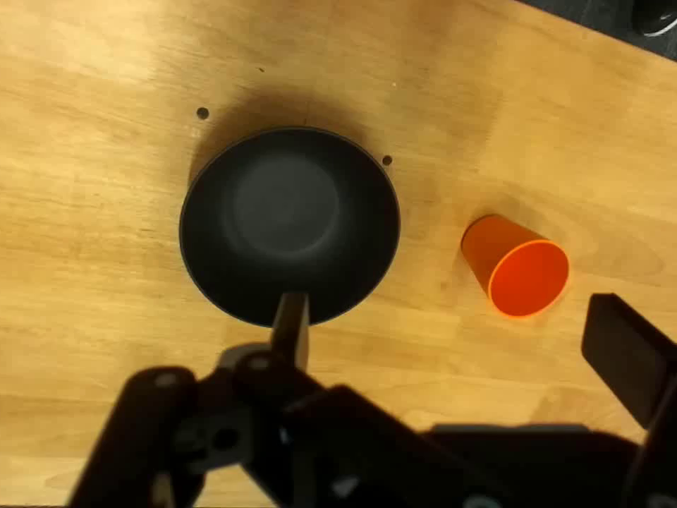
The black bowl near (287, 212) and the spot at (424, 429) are 33.6cm apart.
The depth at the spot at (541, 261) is 48.1cm.
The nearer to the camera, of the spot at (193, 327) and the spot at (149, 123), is the spot at (149, 123).
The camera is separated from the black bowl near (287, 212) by 46.6cm.
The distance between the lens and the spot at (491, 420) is 64.3cm.
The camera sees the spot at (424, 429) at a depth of 63.0cm.
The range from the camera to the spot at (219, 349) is 52.4cm.
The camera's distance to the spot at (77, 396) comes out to 51.7cm.
